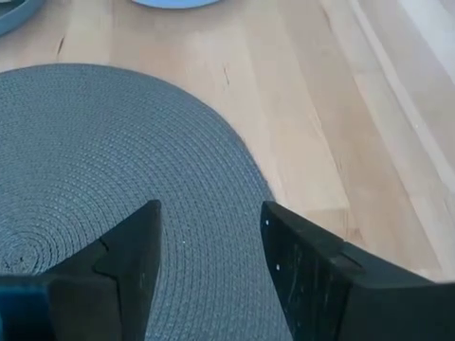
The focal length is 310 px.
- left or right of the jaws: the grey plate at [2, 17]
- Left.
- What forward advance puts the fingertips level with the grey plate at [2, 17]? I need it in inches.
- 9.6 inches.
